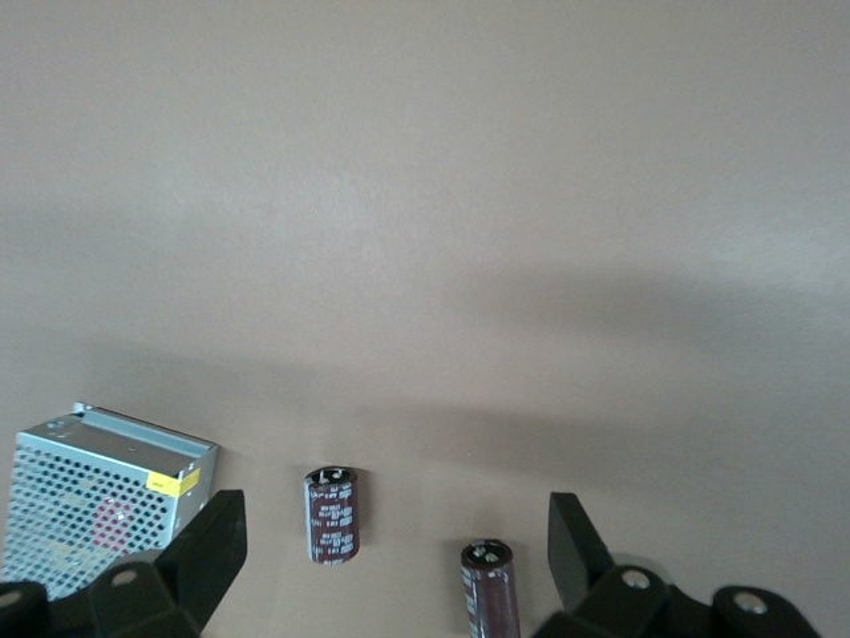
Operator: Please tell me if, in the camera image, the end effector must shift up or down to be aimed at the dark maroon capacitor at (485,558). Answer in a sentence.
Robot: In the wrist camera image, pointing straight at the dark maroon capacitor at (485,558) requires the gripper to move down.
Operator: Approach-axis distance from fingertips to the dark maroon capacitor at (485,558), please. No need to be exact. Answer in a sentence.
Robot: Depth-wise, along the approach, the dark maroon capacitor at (485,558) lies in front of the fingers by 114mm.
Operator: How far ahead of the fingertips is the perforated metal box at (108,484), measured along the gripper's pointing direction? No need to be exact. Answer in a sentence.
Robot: Projected onto the approach axis, the distance from the fingertips to the perforated metal box comes to 118mm.
Operator: Quick one: lateral offset from the jaws to the perforated metal box? No need to be exact. Answer in a sentence.
Robot: Measured left/right from the fingertips, the perforated metal box sits 169mm left.
Operator: By how much, and which way, is the dark maroon capacitor at (485,558) off to the side of the gripper? No need to be exact. Answer in a sentence.
Robot: With respect to the gripper tips, the lateral displacement of the dark maroon capacitor at (485,558) is 41mm right.
